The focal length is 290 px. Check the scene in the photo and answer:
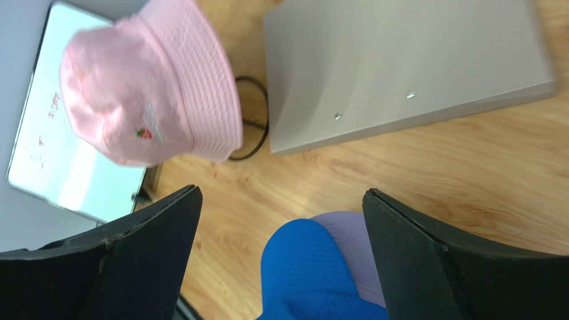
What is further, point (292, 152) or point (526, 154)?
point (292, 152)

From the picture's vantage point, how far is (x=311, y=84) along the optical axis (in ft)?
1.288

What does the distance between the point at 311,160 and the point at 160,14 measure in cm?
25.6

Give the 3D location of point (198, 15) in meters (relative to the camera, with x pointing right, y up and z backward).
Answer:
(-0.087, 0.151, -0.300)

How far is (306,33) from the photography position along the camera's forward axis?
1.343ft

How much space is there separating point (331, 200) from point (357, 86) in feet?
0.488

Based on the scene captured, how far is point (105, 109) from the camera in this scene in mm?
296

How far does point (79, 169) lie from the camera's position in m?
0.622

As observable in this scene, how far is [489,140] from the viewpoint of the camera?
28.1 centimetres

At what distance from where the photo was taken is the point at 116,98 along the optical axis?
0.952ft

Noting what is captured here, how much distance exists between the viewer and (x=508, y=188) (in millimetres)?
269

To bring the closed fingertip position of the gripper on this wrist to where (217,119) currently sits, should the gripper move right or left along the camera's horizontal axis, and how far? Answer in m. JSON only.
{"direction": "left", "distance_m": 0.071}

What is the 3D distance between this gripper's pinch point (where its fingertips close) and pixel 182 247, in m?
0.054

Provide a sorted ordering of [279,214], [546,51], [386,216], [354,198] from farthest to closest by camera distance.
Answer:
[279,214] → [354,198] → [546,51] → [386,216]

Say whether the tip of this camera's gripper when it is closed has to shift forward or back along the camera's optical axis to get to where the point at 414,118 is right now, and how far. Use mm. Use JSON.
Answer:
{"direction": "forward", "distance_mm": 159}

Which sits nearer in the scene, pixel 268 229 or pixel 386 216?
pixel 386 216

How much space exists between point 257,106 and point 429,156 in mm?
269

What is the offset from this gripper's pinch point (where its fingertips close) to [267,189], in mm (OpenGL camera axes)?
(-20, -30, -300)

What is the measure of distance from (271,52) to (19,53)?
54.0cm

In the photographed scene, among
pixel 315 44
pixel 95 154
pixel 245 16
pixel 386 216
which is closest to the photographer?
pixel 386 216

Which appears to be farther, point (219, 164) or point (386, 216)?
point (219, 164)

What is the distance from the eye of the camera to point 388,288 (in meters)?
0.111

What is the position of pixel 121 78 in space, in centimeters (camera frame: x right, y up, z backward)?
(-16.2, 8.2, -29.0)

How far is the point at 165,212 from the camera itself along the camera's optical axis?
0.108 m

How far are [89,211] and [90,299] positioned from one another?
690 millimetres

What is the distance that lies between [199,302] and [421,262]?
0.551 meters

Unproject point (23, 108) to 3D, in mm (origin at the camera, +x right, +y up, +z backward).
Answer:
(-558, 109, -615)
